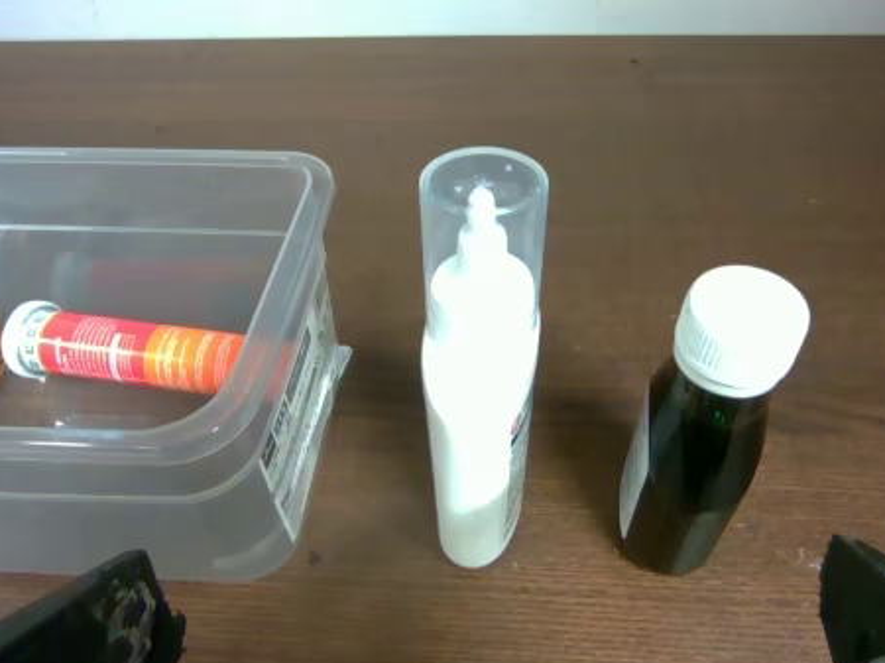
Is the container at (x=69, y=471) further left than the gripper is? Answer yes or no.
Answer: yes
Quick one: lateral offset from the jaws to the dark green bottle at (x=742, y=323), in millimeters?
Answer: 67 mm to the right
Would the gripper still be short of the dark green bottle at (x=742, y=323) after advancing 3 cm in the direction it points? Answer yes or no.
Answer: yes
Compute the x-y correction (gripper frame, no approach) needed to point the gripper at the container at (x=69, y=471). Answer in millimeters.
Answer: 103 mm to the left and 26 mm down
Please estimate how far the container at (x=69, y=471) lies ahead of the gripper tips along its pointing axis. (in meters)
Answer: 0.065 m
